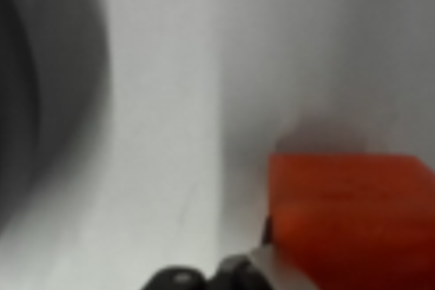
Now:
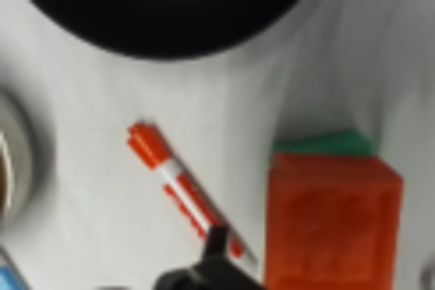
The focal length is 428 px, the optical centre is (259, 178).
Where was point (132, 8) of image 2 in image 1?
out of view
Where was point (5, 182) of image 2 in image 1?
out of view
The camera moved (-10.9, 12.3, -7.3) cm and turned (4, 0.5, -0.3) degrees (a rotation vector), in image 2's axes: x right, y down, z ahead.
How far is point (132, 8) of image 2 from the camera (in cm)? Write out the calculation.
Match in image 1: out of view, so can't triangulate
Depth ≈ 23.7 cm
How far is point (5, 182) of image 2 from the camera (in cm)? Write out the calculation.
Match in image 1: out of view, so can't triangulate
Depth ≈ 23.7 cm
